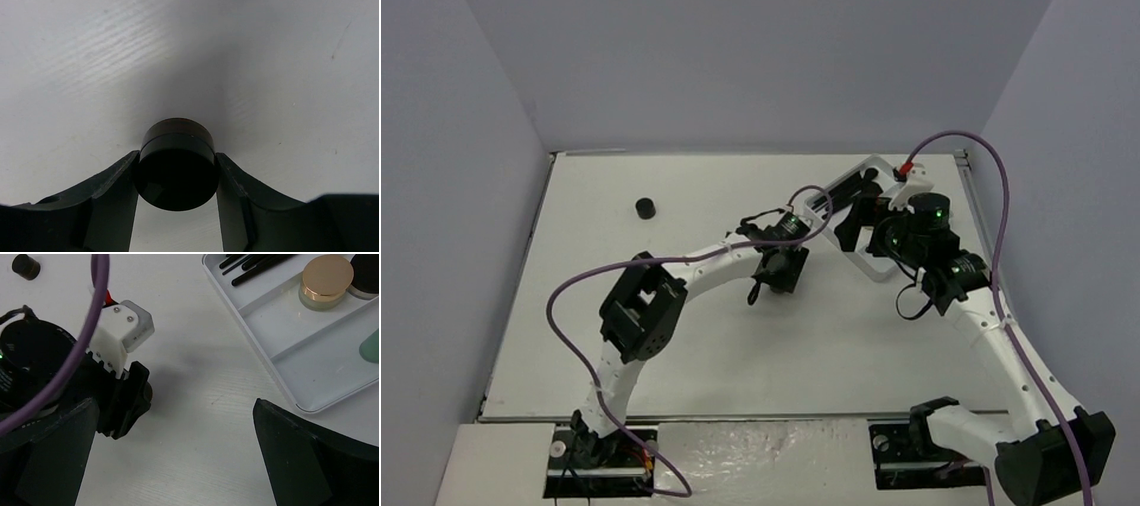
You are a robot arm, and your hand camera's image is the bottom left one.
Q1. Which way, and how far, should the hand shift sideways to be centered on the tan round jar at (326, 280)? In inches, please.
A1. right by 7.2 inches

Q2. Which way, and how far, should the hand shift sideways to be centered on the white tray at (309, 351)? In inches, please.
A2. right by 7.0 inches

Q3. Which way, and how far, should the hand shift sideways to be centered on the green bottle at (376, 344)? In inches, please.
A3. right by 8.5 inches

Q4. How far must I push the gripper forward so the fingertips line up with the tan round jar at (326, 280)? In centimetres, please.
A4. ~20.3 centimetres

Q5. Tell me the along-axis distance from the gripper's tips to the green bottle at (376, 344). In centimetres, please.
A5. ~11.9 centimetres

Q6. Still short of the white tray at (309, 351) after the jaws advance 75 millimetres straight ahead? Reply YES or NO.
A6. YES

